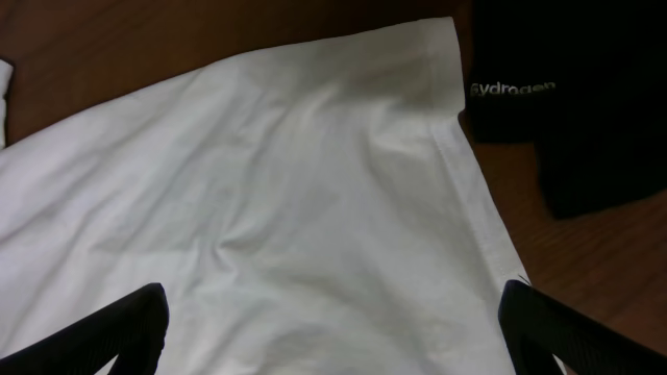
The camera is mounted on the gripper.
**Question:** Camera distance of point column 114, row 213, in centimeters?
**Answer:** Roughly 28.4 cm

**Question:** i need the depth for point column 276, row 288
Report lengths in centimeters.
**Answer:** Roughly 25.5 cm

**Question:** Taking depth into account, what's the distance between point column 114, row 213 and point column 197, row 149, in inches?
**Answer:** Roughly 3.8 in

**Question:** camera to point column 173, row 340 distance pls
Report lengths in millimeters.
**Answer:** Roughly 275 mm

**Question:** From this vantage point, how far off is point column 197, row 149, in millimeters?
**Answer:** Roughly 267 mm

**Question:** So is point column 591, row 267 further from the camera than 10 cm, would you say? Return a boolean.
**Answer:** True

